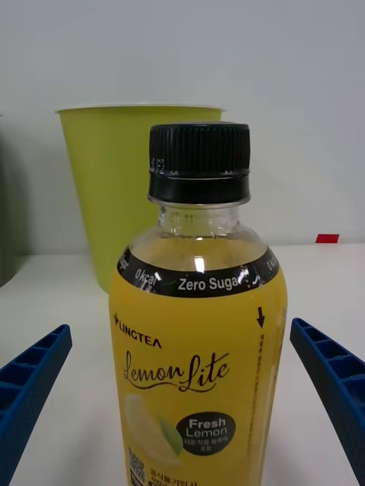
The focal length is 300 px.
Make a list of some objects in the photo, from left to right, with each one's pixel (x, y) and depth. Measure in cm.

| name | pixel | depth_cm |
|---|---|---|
| green bucket | [108, 146] | 30.1 |
| yellow lemon drink bottle | [198, 301] | 8.0 |
| red tape piece | [322, 238] | 56.1 |

